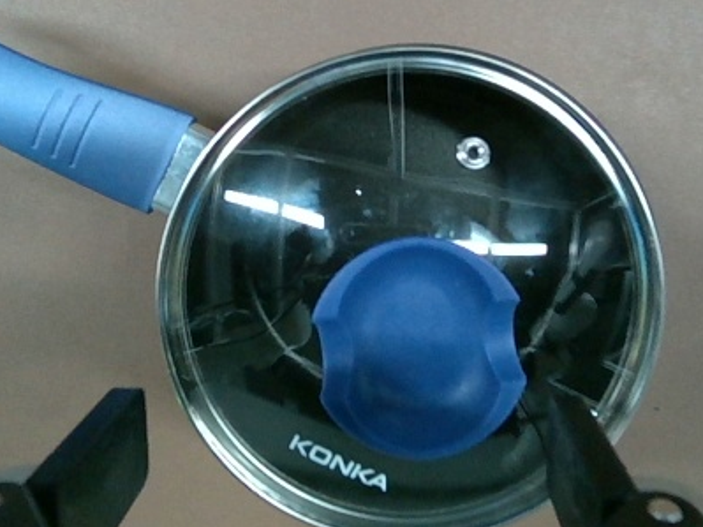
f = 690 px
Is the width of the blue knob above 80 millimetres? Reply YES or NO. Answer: NO
